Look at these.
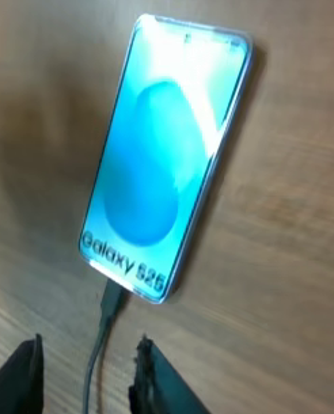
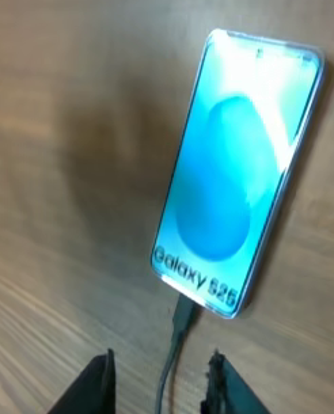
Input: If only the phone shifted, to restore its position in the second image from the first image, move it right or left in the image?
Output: Right.
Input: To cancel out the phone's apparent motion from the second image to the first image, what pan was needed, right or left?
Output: Left.
